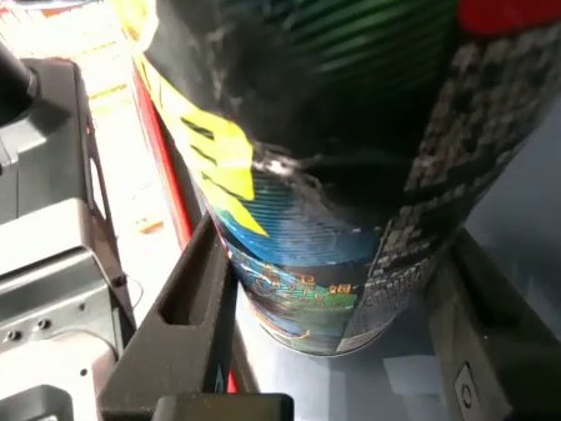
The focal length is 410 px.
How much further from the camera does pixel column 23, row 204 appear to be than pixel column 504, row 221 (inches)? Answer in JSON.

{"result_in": 6.7}

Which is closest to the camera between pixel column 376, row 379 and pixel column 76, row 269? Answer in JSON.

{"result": "pixel column 376, row 379"}

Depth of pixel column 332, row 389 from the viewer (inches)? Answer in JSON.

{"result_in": 7.3}

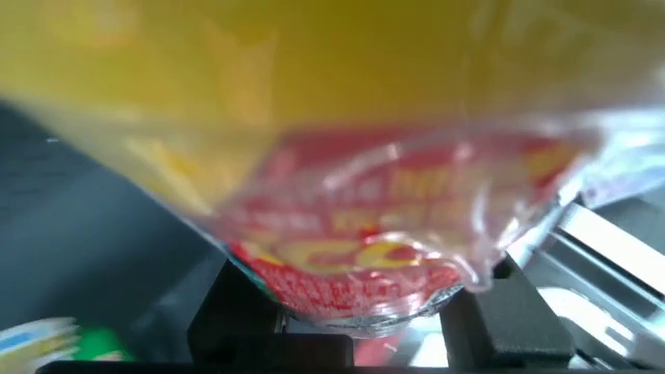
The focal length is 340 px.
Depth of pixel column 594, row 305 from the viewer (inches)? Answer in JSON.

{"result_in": 15.4}

